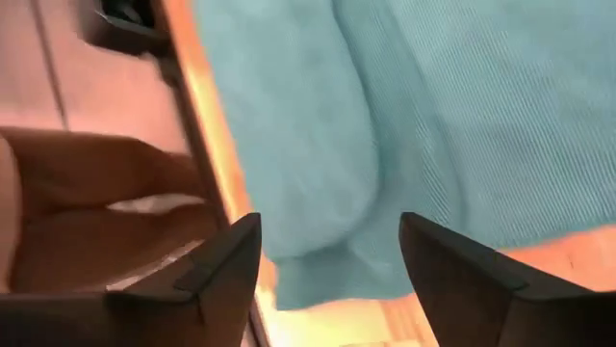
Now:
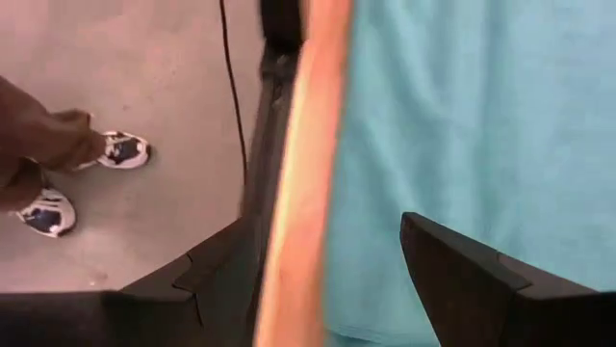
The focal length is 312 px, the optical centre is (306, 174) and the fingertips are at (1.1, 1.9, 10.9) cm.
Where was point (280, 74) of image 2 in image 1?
[171, 71]
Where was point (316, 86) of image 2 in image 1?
[200, 68]
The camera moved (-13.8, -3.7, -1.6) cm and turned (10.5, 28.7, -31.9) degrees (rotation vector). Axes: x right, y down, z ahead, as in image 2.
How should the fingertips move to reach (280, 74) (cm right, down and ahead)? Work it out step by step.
Same point in image 1: (171, 71)
Lens distortion: small
Corrected for the turn = (171, 71) rotated by (-10.5, -28.7, 31.9) degrees = (42, -16)
Disparity in x = 42 − 280 = -238 px
Pixels from centre = 42 − 306 = -264 px
Depth = (focal length × move right − pixels from centre × move ahead) / disparity = (312 × (-13.8) − (-264) × (-1.6)) / (-238) = (-4305.6 − 422.4) / (-238) = -4728 / (-238) = 19.9 cm
Right of the camera = (x − centre x) × depth / focal length = (280 − 306) × 19.9 / 312 = -1.7 cm
Down from the camera = (y − centre y) × depth / focal length = (74 − 174) × 19.9 / 312 = -6.4 cm
From the fingertips = (right, down, depth) − fingertips = (-1.7, -6.4, 19.9) − (1.1, 1.9, 10.9) = (-2.8, -8.3, 9.0) cm
Would closing now pinch that exact spot? no
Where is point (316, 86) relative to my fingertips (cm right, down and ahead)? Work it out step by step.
Same point in image 1: (200, 68)
Lens distortion: small
Corrected for the turn = (200, 68) rotated by (-10.5, -28.7, 31.9) degrees = (82, 9)
Disparity in x = 82 − 316 = -234 px
Pixels from centre = 82 − 306 = -224 px
Depth = (focal length × move right − pixels from centre × move ahead) / disparity = (312 × (-13.8) − (-224) × (-1.6)) / (-234) = (-4305.6 − 358.4) / (-234) = -4664 / (-234) = 19.9 cm
Right of the camera = (x − centre x) × depth / focal length = (316 − 306) × 19.9 / 312 = 0.6 cm
Down from the camera = (y − centre y) × depth / focal length = (86 − 174) × 19.9 / 312 = -5.6 cm
From the fingertips = (right, down, depth) − fingertips = (0.6, -5.6, 19.9) − (1.1, 1.9, 10.9) = (-0.5, -7.5, 9.0) cm
Would closing now pinch that exact spot? no
